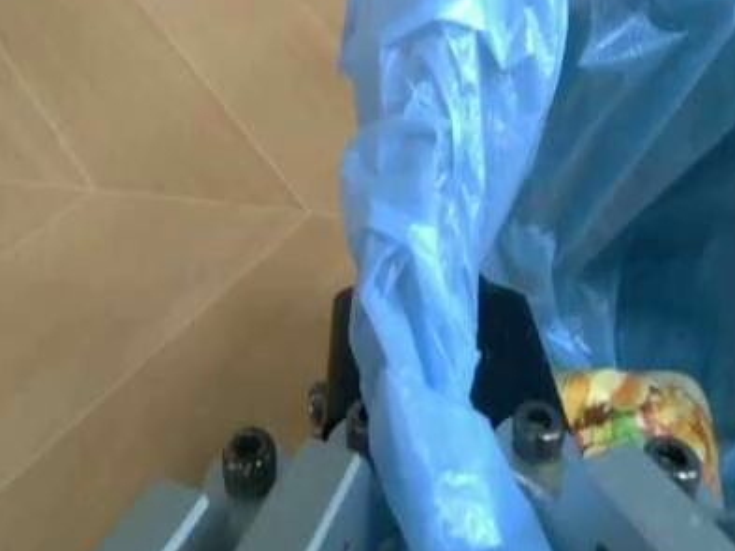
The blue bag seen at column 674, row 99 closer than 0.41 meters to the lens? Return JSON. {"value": true}
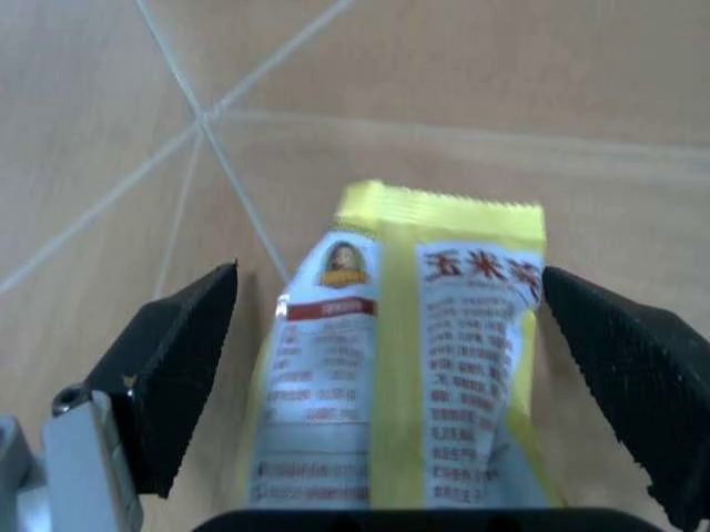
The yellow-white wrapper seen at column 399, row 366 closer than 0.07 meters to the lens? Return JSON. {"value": false}
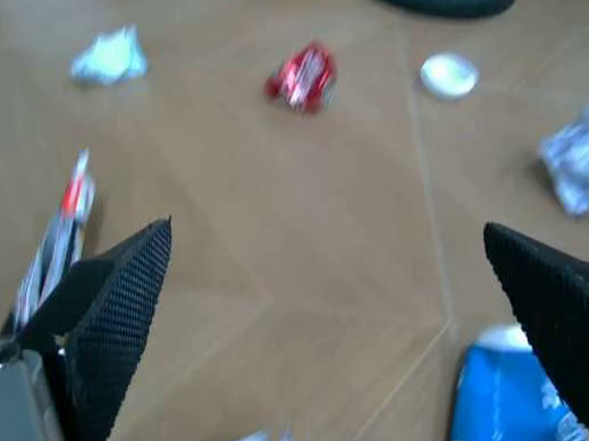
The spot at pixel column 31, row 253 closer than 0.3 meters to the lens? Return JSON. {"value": false}
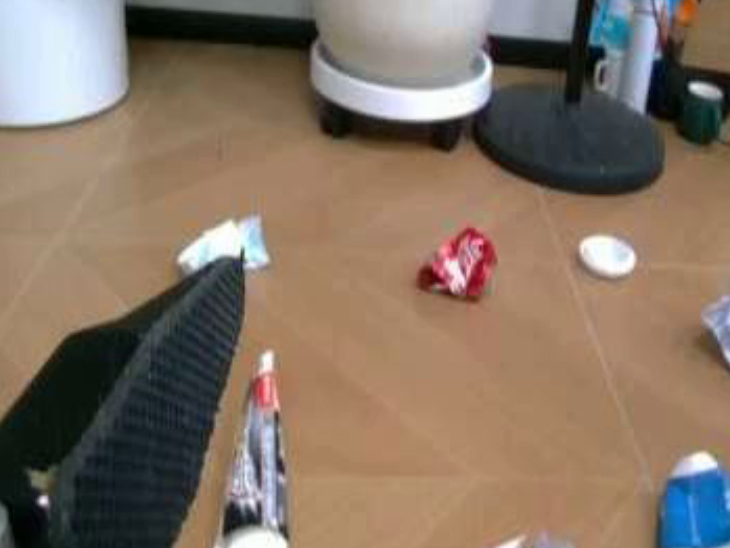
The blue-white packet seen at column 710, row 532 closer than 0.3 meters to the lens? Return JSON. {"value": false}
